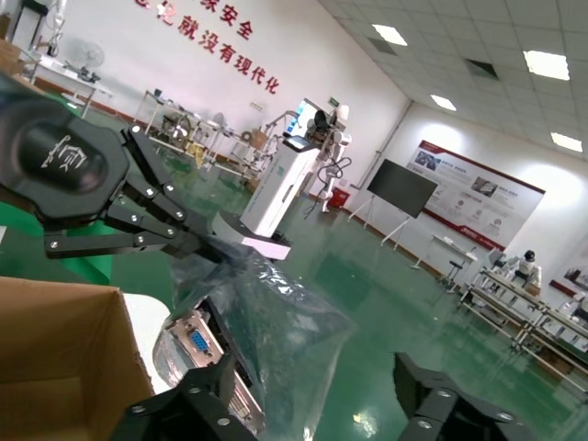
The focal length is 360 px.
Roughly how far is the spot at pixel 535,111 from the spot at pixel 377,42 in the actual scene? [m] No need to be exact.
About 3.06 m
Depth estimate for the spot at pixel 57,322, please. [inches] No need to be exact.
About 18 in
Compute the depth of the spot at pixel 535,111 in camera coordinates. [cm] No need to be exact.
About 607 cm
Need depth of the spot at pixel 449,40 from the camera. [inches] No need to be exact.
About 218 in
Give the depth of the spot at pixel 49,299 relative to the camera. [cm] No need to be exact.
About 44 cm
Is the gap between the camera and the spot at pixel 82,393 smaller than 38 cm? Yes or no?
No
